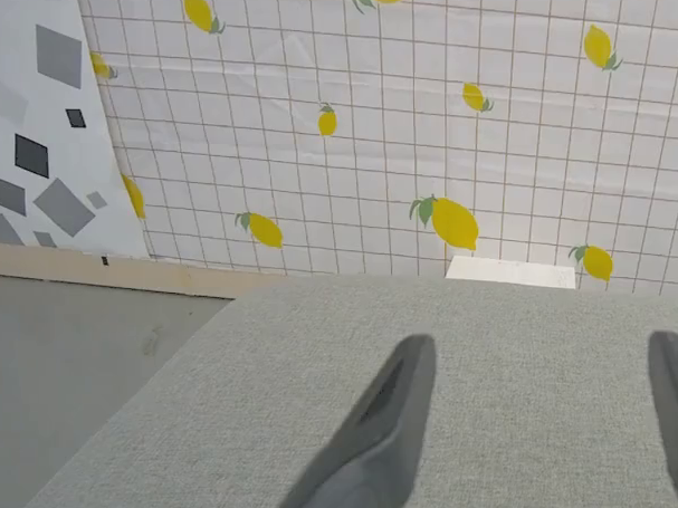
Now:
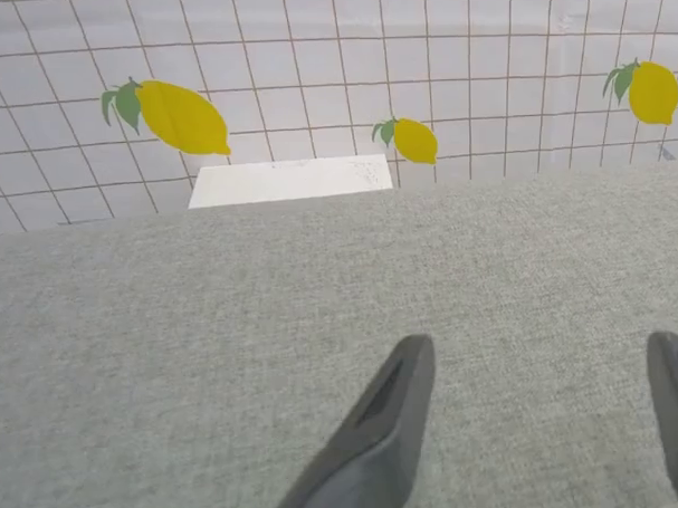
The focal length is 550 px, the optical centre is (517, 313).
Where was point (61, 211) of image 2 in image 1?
[363, 265]
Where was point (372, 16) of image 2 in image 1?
[588, 178]
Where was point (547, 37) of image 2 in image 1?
out of view
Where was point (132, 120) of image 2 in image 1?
[424, 219]
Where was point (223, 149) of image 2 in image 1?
[472, 246]
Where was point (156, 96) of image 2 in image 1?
[443, 207]
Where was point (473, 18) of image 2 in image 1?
[657, 188]
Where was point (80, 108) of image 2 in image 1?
[398, 207]
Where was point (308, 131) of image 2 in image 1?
[528, 244]
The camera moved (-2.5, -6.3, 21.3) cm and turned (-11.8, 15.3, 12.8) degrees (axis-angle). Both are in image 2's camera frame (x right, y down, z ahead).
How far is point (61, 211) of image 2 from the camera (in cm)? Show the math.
Match in image 1: (363, 265)
Lens distortion: too large to triangulate
Depth ≈ 59.6 cm
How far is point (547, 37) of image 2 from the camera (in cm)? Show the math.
Match in image 1: out of view, so can't triangulate
Depth ≈ 62.7 cm
